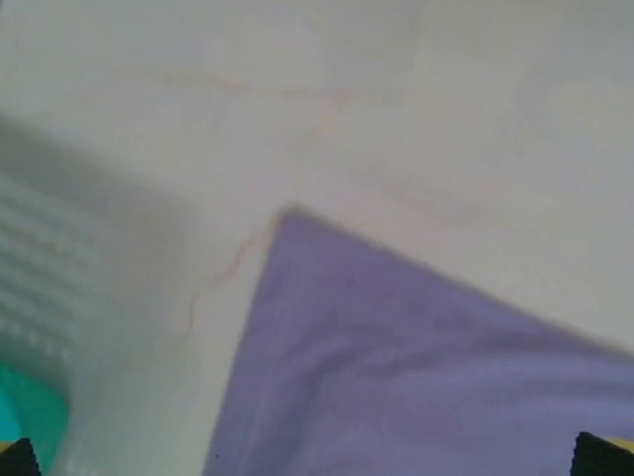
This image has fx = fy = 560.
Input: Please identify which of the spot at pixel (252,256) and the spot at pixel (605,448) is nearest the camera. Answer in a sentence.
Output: It looks like the spot at pixel (605,448) is nearer.
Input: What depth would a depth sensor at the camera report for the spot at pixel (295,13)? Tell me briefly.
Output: Close to 303mm.
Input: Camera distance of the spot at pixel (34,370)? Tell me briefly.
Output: 297mm from the camera.
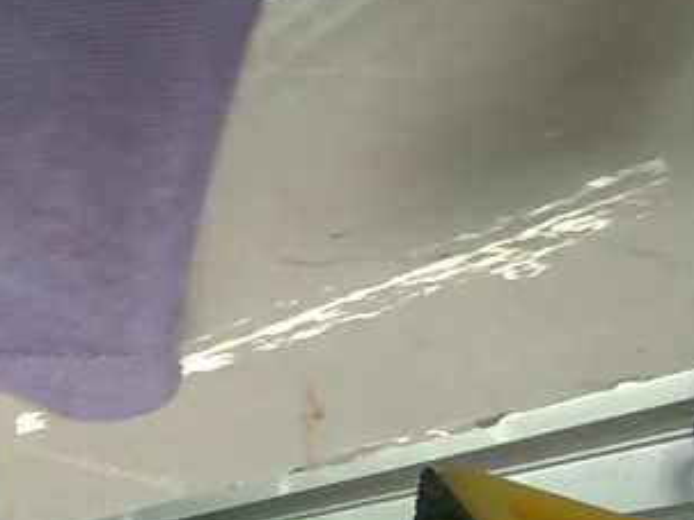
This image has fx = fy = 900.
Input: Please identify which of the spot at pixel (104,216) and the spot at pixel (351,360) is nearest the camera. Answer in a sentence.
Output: It looks like the spot at pixel (104,216) is nearer.
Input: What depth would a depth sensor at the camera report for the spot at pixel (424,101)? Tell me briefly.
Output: Close to 97mm.
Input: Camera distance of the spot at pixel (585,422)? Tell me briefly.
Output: 147mm from the camera.
